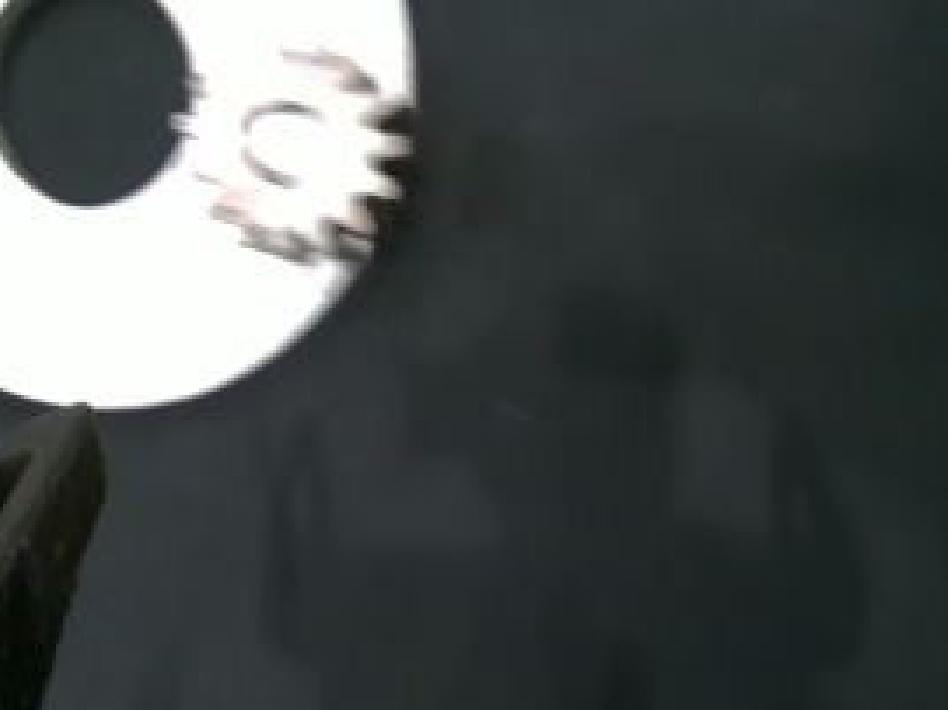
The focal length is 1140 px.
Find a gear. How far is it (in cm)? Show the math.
Position in the image: (295, 145)
Opposite edges: (190, 157), (404, 157)
Apparent size = 404 − 190 = 214 px
True size ≈ 4.0 cm
Distance = focal length × true size / apparent size = 1140 × 4.0 / 214 = 21.3 cm
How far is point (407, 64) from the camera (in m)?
0.239
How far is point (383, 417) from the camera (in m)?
0.254
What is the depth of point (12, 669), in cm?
10.2
